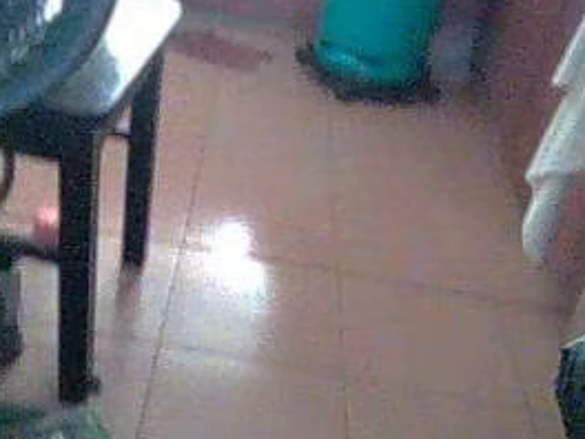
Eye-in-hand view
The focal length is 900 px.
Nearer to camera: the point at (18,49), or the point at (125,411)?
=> Between the point at (18,49) and the point at (125,411), the one closer to the camera is the point at (18,49).
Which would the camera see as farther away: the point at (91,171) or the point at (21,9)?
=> Of the pair the point at (91,171) and the point at (21,9), the one farther out is the point at (91,171).
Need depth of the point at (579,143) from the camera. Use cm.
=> From the viewpoint of this photo, the point at (579,143) is 132.1cm away.
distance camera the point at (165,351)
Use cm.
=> The point at (165,351) sits 116.6cm from the camera.
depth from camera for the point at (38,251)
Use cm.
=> The point at (38,251) lies at roughly 96.0cm from the camera.
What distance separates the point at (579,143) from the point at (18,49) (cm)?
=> The distance separating the point at (579,143) and the point at (18,49) is roughly 96.2cm.
